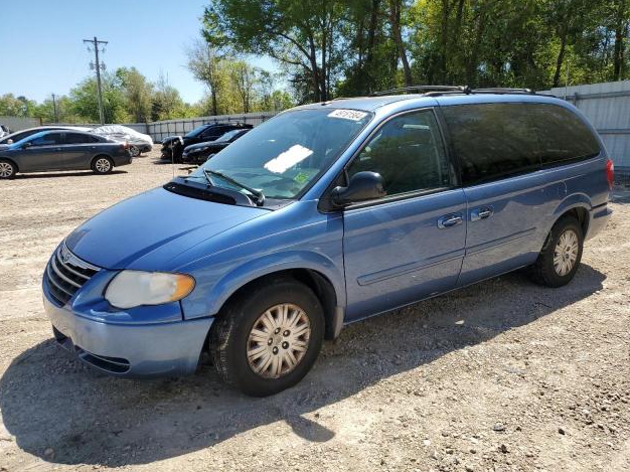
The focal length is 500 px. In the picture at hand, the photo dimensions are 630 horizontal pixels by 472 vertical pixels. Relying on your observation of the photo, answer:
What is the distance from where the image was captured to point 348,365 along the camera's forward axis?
3.57 meters

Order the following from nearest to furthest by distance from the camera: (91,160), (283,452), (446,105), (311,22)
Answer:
(283,452), (446,105), (91,160), (311,22)

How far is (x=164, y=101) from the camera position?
75.6 meters

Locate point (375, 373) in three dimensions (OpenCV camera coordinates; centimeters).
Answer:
(42, 95, 347)

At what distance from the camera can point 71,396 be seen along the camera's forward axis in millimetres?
3214

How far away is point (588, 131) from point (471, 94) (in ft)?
5.03

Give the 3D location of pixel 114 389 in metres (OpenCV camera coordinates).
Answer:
(-1.31, 1.00, 3.27)

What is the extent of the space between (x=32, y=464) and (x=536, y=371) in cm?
311

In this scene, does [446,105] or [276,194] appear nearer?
[276,194]

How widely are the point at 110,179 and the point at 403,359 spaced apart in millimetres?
13726

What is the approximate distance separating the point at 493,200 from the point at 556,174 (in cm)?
94

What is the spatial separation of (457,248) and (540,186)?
1166 millimetres

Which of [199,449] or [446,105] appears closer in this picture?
[199,449]

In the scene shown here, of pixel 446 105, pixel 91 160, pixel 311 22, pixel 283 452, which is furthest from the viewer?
pixel 311 22

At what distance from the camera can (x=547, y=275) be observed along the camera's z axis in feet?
15.8

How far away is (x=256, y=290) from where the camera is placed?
2.99 meters

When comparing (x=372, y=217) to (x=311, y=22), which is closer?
(x=372, y=217)

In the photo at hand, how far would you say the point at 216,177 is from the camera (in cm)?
379

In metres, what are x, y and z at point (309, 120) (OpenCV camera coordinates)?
(-0.04, -0.92, 3.98)

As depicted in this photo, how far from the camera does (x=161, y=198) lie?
3.66 meters

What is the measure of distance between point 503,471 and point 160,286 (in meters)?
2.03

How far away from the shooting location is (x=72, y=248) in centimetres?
329

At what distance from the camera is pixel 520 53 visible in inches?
980
